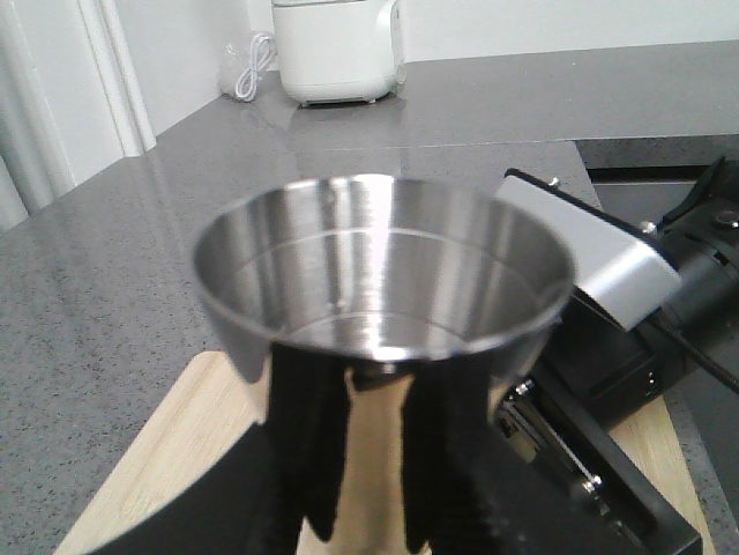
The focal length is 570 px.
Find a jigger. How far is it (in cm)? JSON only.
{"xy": [381, 305], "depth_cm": 12.7}
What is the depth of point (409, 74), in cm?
116.6
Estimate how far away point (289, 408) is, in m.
0.07
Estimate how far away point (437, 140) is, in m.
0.78
